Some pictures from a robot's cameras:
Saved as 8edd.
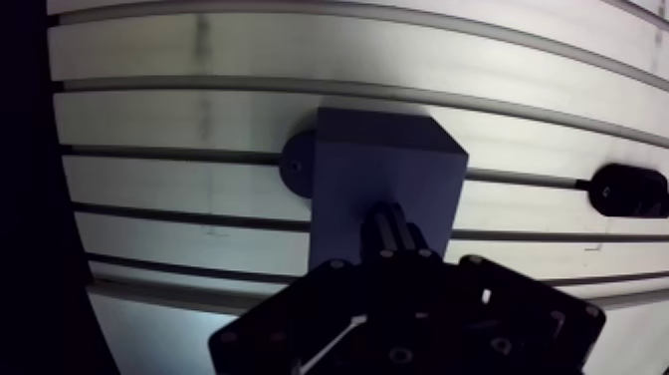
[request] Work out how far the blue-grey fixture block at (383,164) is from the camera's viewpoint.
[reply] Maybe 17.9cm.
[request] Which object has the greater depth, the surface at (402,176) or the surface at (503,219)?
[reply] Probably the surface at (503,219).
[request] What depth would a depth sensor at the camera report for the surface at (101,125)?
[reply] Around 24.0cm.
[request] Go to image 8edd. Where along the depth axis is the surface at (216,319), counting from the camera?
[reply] Depth: 30.0cm.
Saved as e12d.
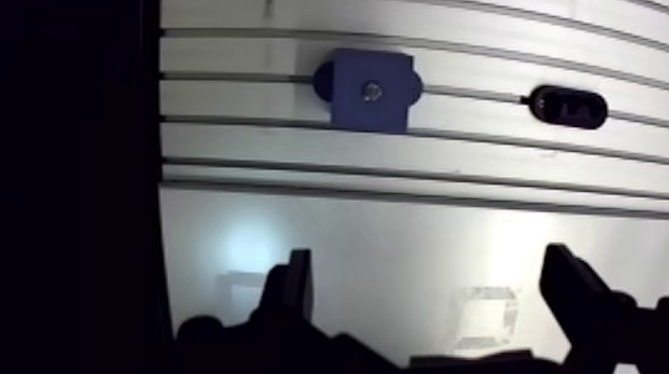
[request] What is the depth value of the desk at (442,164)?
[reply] I'd estimate 54.3cm.
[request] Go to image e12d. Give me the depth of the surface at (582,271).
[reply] Roughly 13.8cm.
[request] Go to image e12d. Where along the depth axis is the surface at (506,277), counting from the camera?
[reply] 57.8cm, roughly.
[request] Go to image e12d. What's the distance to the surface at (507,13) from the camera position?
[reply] About 49.3cm from the camera.
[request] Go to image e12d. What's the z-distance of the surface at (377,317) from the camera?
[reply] Close to 59.5cm.
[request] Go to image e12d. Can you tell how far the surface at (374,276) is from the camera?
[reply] About 57.6cm.
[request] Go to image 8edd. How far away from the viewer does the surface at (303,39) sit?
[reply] Close to 21.8cm.
